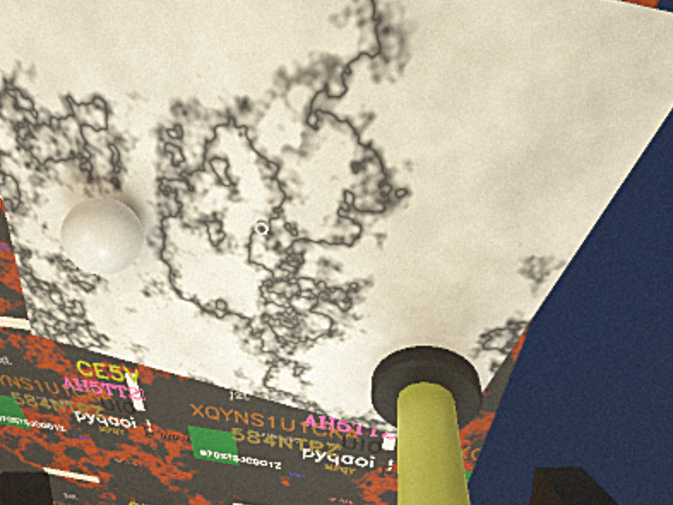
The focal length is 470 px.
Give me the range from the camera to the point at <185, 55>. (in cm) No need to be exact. 29 centimeters.
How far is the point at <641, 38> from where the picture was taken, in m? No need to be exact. 0.27 meters.
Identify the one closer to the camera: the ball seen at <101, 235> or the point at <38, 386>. The ball seen at <101, 235>.
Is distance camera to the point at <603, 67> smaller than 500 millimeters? Yes.
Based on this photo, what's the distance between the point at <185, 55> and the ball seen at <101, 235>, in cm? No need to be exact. 13 centimeters.
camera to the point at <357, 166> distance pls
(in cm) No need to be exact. 32 centimeters.
